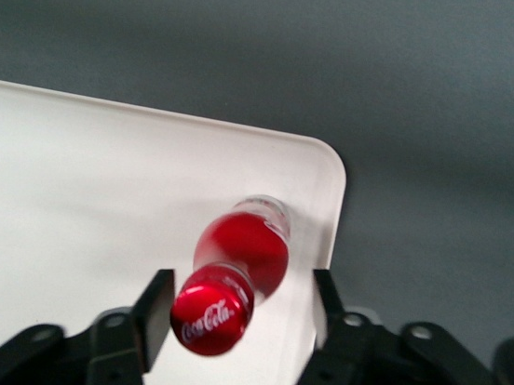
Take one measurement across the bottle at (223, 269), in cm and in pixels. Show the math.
Real size ≈ 4.4 cm
Edge pixels: (194, 255), (270, 293)
Apparent size = √((270 - 194)² + (293 - 255)²) = 85 px
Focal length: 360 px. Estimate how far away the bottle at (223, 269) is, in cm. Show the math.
Distance = focal length × real size / apparent size = 360 × 4.4 / 85 = 18.6 cm
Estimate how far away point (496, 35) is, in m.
0.296
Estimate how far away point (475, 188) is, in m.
0.294
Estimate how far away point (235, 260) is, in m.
0.168
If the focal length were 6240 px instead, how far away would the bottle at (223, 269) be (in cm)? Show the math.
Distance = focal length × real size / apparent size = 6240 × 4.4 / 85 = 323.0 cm
